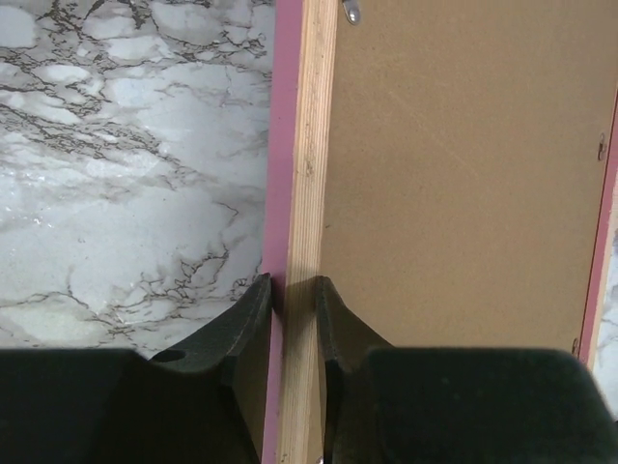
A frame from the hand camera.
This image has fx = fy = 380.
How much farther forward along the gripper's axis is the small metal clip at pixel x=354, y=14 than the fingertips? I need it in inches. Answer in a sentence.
Along where the gripper points, the separation between its tips and the small metal clip at pixel x=354, y=14 is 3.5 inches.
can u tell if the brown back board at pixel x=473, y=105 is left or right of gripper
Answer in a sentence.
Measured against the claw, the brown back board at pixel x=473, y=105 lies right.
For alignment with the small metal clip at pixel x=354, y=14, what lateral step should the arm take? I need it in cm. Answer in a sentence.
The side-to-side move that centers the gripper on the small metal clip at pixel x=354, y=14 is 2.4 centimeters to the right.
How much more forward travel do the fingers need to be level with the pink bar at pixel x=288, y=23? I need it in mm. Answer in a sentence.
In the gripper's forward direction, the gap from the tips to the pink bar at pixel x=288, y=23 measures 62 millimeters.
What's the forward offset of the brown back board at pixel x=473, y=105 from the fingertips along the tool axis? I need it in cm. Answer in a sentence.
Moving straight along its axis, the tool tip reaches the level of the brown back board at pixel x=473, y=105 after 9.9 centimeters.
